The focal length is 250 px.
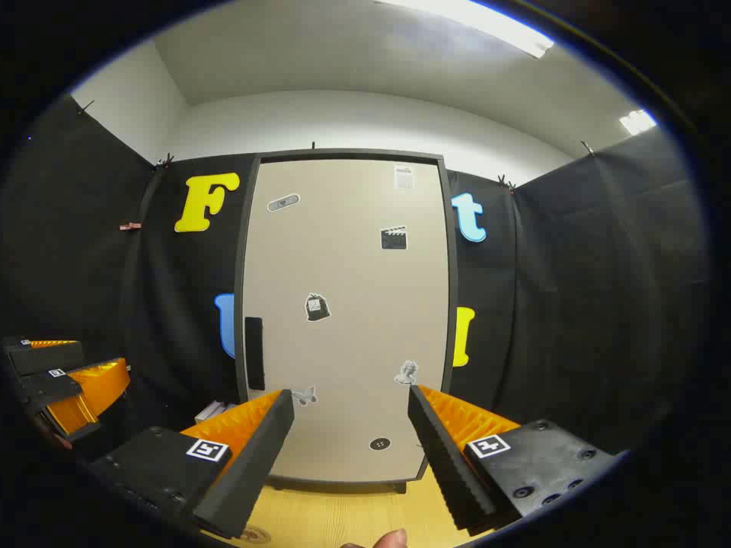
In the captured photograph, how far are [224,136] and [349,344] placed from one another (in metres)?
1.257

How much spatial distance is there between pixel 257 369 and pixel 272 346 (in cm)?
5.6

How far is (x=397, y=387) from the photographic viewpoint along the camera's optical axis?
371 mm

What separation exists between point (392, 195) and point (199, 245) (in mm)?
693

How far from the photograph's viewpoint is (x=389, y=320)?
0.386 m

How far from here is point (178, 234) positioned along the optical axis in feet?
2.257

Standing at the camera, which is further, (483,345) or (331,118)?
(331,118)

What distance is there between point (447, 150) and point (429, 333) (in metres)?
1.337

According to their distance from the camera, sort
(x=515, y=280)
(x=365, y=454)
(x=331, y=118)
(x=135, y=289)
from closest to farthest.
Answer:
(x=365, y=454) → (x=135, y=289) → (x=515, y=280) → (x=331, y=118)

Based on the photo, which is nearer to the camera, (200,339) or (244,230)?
(244,230)

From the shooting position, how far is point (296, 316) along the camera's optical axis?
378 millimetres

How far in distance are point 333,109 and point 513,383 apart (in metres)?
1.867

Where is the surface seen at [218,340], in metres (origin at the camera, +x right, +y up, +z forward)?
(-0.506, -0.263, 0.710)

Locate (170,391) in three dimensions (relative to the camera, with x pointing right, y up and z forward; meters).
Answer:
(-0.732, -0.511, 0.605)

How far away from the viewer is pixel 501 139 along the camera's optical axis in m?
1.350

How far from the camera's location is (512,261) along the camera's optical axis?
2.935 ft

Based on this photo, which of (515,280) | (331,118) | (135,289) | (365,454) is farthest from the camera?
(331,118)

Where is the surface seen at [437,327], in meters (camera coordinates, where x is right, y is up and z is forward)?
(0.121, -0.100, 0.385)

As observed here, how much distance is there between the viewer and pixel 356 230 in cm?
40.4

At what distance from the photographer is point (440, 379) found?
0.372m

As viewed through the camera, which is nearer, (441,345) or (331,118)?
(441,345)

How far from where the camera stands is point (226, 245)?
0.738 meters

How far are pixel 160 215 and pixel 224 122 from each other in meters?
0.718
